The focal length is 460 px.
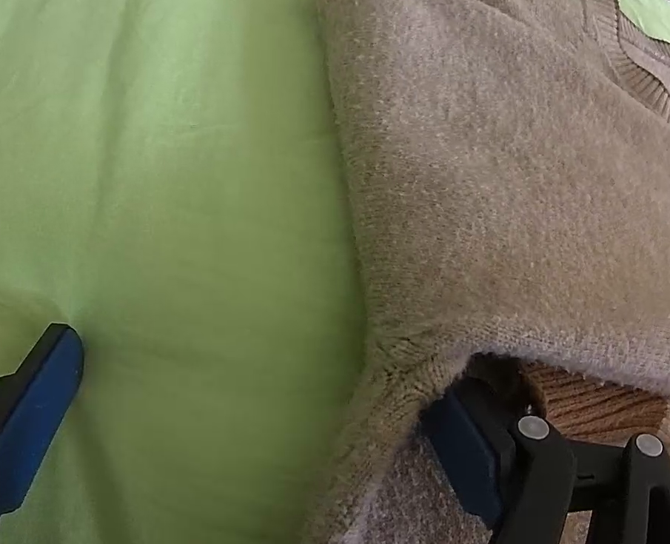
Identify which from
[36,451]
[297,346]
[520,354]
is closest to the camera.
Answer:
[36,451]

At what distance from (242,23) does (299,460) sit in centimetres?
15.6

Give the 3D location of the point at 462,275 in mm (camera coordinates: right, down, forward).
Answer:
(30, 1, 104)

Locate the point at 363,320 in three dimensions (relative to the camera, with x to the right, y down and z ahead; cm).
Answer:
(0.8, 1.3, 12.3)

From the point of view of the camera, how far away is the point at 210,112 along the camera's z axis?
0.455 feet

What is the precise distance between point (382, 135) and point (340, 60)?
3.6 cm

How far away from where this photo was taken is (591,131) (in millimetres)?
139

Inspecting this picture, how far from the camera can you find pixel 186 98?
0.455ft

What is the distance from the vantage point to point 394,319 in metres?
0.11

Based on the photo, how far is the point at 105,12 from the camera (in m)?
0.15

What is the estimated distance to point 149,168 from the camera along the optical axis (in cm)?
12.6

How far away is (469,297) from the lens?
10.1 centimetres

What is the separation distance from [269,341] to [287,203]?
0.136 feet

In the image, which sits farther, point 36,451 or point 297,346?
point 297,346

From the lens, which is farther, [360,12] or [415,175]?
[360,12]

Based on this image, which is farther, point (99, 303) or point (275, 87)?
point (275, 87)

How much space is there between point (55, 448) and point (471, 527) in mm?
106

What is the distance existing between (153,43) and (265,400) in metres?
0.13

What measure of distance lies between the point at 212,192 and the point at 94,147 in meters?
0.04

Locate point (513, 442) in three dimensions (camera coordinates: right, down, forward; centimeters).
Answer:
(3.5, 3.3, 7.8)

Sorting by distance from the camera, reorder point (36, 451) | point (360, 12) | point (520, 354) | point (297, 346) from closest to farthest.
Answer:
point (36, 451) → point (520, 354) → point (297, 346) → point (360, 12)

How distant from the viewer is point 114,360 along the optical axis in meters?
0.10

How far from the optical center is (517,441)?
3.09 inches
